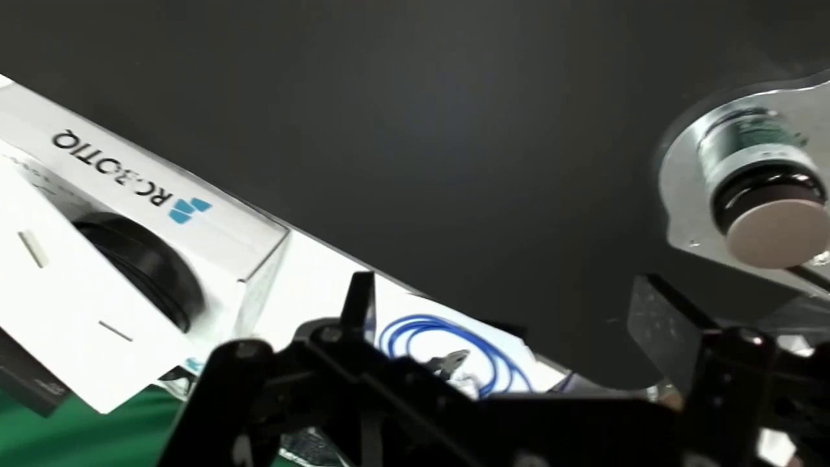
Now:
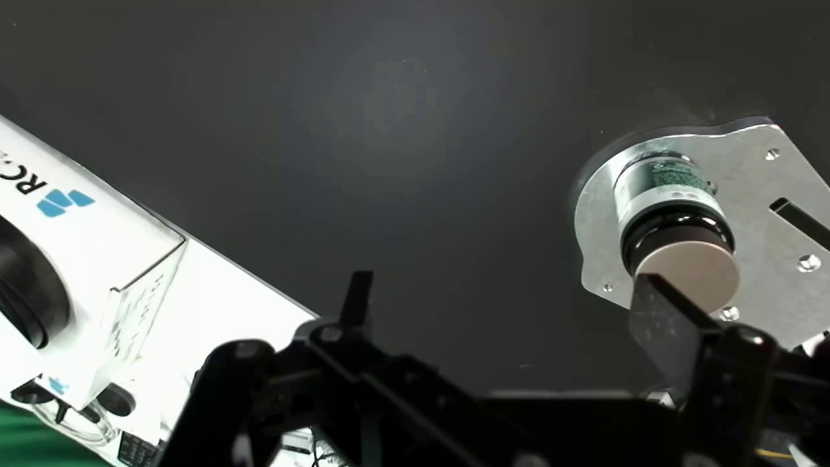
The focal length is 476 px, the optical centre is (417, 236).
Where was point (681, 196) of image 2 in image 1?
[772, 156]
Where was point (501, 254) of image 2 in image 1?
[586, 220]
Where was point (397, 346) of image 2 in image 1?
[488, 311]
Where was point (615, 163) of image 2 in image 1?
[699, 125]
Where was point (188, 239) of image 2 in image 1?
[291, 230]
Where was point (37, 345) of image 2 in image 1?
[183, 331]
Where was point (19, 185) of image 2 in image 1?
[152, 199]
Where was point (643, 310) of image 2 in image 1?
on the gripper
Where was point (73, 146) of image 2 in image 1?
[189, 159]
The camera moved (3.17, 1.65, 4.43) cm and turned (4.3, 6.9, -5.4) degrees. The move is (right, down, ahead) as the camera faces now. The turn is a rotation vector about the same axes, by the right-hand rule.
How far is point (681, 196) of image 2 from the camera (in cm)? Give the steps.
In image 1: (772, 156)
Lens distortion: small
Without the rotation = (772, 156) rotated by (-4.3, -6.9, 5.4) degrees = (692, 225)
Shift in y = 225 - 196 = 29 px
Pixels from centre = 225 - 236 = -11 px
Depth = (focal length × move down - pixels from centre × move ahead) / shift = (476 × 1.65 - (-11) × 4.43) / 29 = (785.4 - (-48.73)) / 29 = 834.13 / 29 = 28.8 cm
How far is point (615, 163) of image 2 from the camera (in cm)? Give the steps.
In image 1: (699, 125)
Lens distortion: small
Without the rotation = (699, 125) rotated by (-4.3, -6.9, 5.4) degrees = (630, 190)
Shift in y = 190 - 163 = 27 px
Pixels from centre = 190 - 236 = -46 px
Depth = (focal length × move down - pixels from centre × move ahead) / shift = (476 × 1.65 - (-46) × 4.43) / 27 = (785.4 - (-203.78)) / 27 = 989.18 / 27 = 36.6 cm
